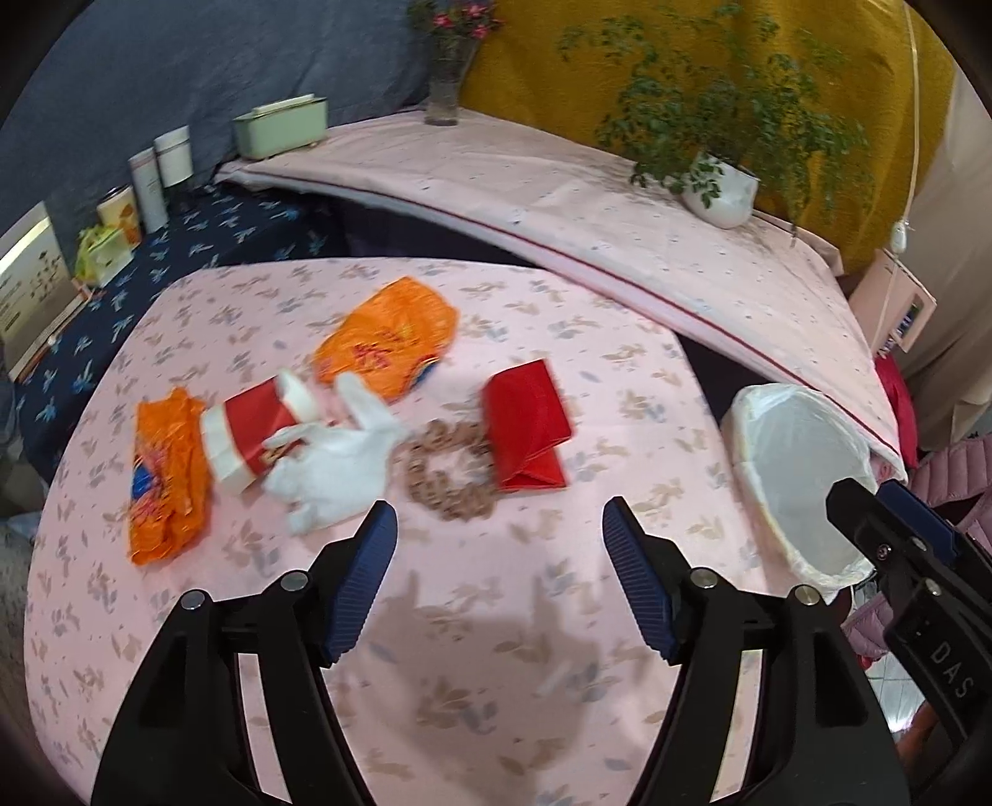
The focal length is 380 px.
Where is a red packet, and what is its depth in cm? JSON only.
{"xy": [525, 415], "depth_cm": 24.5}
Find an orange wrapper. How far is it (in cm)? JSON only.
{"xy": [184, 493], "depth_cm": 18.8}
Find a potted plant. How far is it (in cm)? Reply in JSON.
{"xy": [721, 124], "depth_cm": 52.7}
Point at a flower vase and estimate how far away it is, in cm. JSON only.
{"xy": [449, 79], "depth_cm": 76.2}
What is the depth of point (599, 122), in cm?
81.3
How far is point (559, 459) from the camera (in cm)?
27.3
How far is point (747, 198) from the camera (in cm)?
55.9
